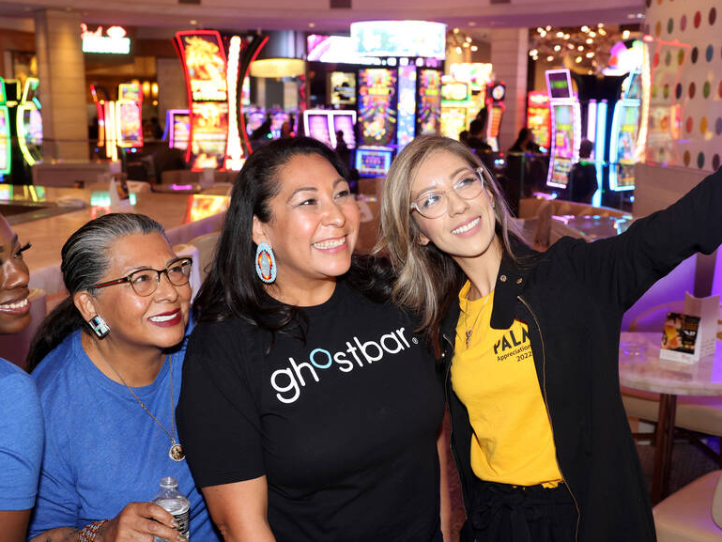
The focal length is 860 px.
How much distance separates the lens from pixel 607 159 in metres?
10.3

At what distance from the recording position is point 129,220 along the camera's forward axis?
164 cm

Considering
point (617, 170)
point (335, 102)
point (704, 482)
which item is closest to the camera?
point (704, 482)

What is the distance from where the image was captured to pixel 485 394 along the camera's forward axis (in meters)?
1.69

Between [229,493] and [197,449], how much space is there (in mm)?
90

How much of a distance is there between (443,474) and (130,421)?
650 mm

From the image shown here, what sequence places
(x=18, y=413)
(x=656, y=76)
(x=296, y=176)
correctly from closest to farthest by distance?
(x=18, y=413) → (x=296, y=176) → (x=656, y=76)

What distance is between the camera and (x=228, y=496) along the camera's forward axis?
55.4 inches

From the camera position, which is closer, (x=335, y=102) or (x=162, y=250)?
(x=162, y=250)

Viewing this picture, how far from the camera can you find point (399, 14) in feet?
42.0

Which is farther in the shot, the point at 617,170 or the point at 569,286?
the point at 617,170

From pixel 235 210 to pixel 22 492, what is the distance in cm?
63

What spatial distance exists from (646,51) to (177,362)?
21.8ft

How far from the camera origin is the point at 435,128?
509 inches

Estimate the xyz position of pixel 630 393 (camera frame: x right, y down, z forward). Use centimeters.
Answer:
(126, 57, 395)

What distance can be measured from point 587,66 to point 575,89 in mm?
16263

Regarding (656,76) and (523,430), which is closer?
(523,430)

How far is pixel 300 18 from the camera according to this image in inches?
516

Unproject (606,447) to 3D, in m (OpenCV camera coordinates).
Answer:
(0.47, 0.34, 1.62)

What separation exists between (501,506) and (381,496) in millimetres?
315

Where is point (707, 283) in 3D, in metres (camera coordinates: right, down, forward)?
(1.72, 0.06, 4.22)

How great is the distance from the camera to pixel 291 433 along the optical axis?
4.76 feet

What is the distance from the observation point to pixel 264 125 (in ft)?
44.5
